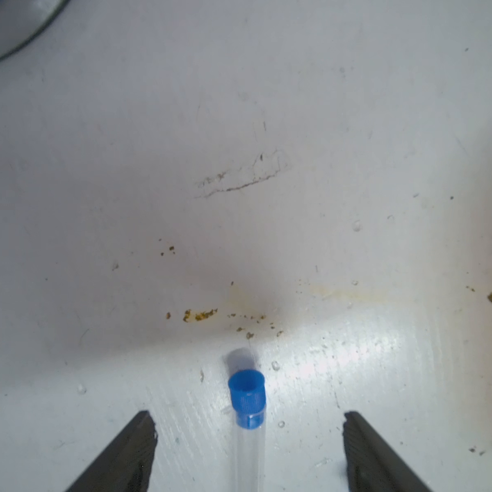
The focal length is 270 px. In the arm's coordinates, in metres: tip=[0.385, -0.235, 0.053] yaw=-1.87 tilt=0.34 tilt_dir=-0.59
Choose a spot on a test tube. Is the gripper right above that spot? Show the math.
Test tube: pixel (246, 383)
Going straight down, the gripper lands at: (222, 363)
Offset right in the image ≈ 0.010 m
Offset up in the image ≈ -0.006 m
Image right, in the arm's axes = (cos(yaw), sin(yaw)) = (cos(-1.87), sin(-1.87)) = (-0.295, -0.956)
Image up, in the arm's axes = (-sin(yaw), cos(yaw)) = (0.956, -0.295)
Move = offset right × image right + offset up × image up = 0.010 × (-0.295, -0.956) + (-0.006) × (0.956, -0.295) = (-0.009, -0.008) m
New position = tip + move = (0.385, -0.235) + (-0.009, -0.008) = (0.376, -0.243) m
Distance to move = √((-0.009)² + (-0.008)²) = 0.012 m
Lined up (within 0.02 m)? 0.012 < 0.02, so yes
